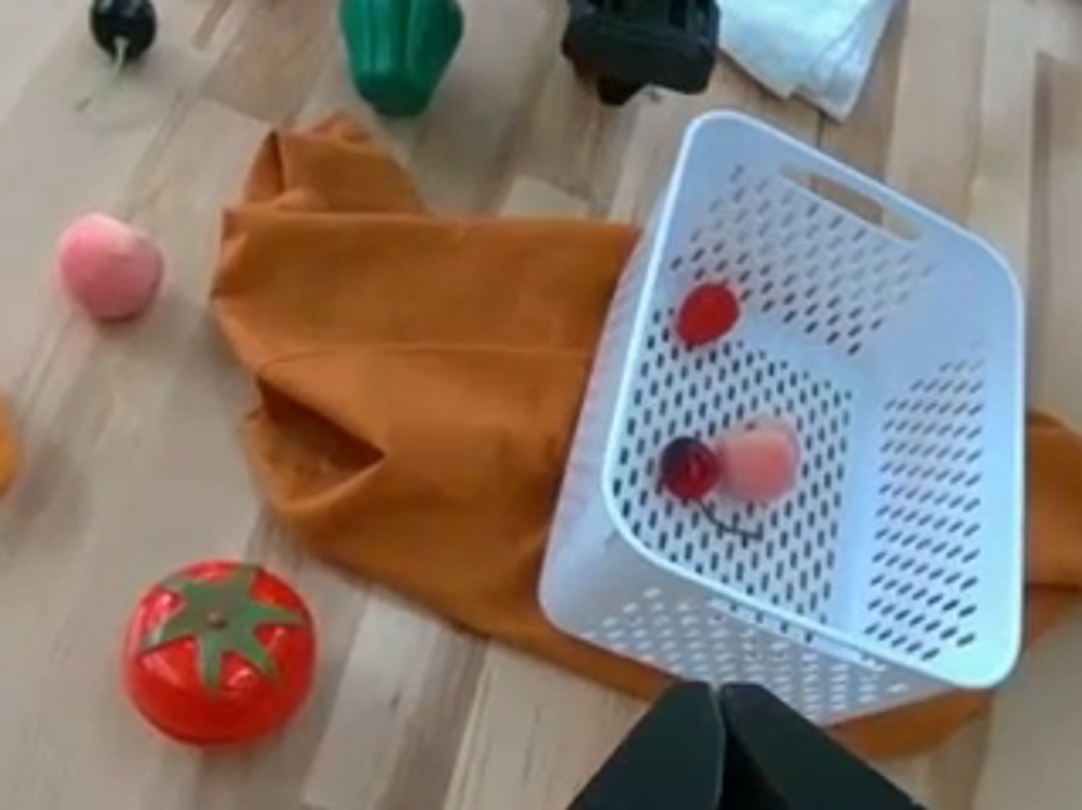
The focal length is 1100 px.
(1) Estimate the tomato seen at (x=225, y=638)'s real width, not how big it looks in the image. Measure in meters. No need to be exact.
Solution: 0.05
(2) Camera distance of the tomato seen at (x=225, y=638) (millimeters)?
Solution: 308
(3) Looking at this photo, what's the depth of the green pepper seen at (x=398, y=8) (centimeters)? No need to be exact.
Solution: 43
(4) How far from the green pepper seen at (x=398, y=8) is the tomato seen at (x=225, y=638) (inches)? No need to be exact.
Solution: 11
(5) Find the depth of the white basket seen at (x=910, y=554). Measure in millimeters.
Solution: 423
